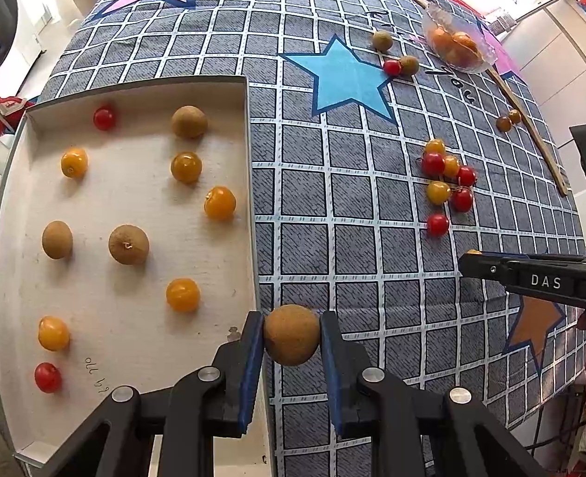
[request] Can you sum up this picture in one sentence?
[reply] My gripper is holding a round brown fruit beside a white tray, with small red, orange and brown fruits in the tray and on a patterned cloth.
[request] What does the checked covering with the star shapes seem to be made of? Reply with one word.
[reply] Fabric
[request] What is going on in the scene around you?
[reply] I'm holding a round brown fruit between two dark fingers, near the edge of a shallow white tray. Several red, orange and brown fruits are spread out in the tray, and more lie on a dark checked cloth with star shapes. Another black gripper reaches in from the right, near a clear container with fruits in it.
[request] Looking at this photo, is the white tray located at (127, 189) farther from the camera than the brown longan located at (292, 333)? (yes/no)
[reply] yes
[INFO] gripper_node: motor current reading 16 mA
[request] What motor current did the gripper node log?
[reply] The gripper node logged a motor current of 16 mA.
